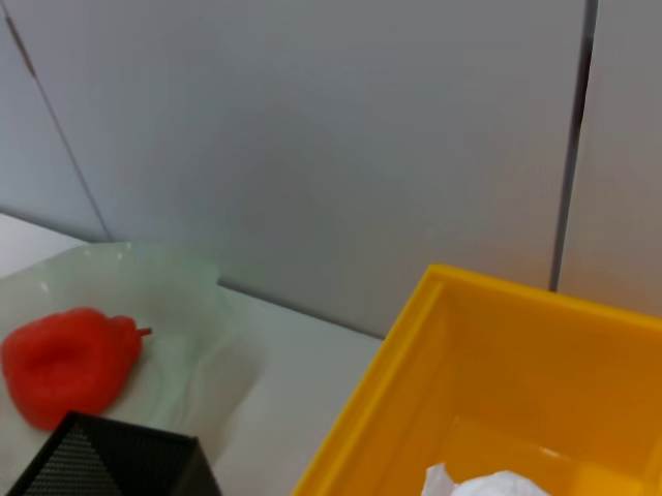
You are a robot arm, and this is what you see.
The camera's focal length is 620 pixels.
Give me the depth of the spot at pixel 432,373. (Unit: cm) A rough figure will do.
34 cm
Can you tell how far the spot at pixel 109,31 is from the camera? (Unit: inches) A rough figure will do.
16 in
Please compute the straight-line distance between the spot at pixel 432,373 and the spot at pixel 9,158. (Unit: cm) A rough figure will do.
45 cm
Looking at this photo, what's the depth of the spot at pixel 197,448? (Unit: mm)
280 mm
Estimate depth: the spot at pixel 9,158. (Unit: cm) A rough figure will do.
58 cm
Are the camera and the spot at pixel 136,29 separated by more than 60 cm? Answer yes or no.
No
